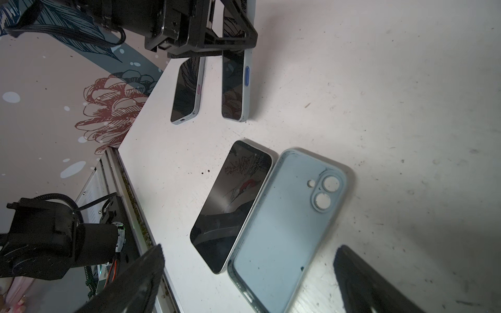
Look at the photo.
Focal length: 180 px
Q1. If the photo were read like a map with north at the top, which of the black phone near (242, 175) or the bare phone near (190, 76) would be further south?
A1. The black phone.

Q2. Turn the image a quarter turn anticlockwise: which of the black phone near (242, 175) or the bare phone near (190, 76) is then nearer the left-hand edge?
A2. The bare phone.

